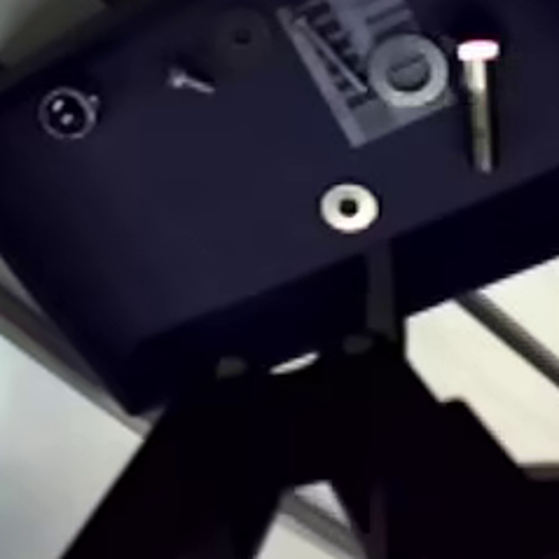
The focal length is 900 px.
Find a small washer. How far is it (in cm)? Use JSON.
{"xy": [410, 68], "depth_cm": 26.7}
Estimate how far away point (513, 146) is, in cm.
27.9
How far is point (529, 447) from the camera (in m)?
0.35
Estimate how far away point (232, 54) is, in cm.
26.6
